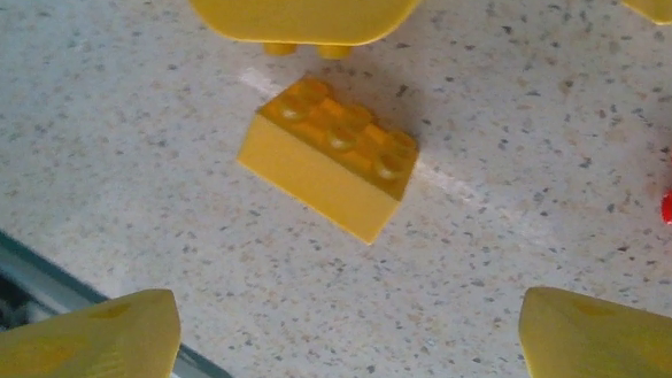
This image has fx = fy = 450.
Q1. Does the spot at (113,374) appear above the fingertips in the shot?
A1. No.

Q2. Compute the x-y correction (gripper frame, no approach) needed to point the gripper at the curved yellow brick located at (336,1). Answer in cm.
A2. Shift 0.3 cm to the left and 5.5 cm up.

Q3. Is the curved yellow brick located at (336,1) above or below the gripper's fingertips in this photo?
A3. In the photo, the curved yellow brick located at (336,1) is above the gripper's fingertips.

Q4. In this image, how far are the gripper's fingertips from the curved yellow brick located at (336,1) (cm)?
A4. That's about 6.9 cm.

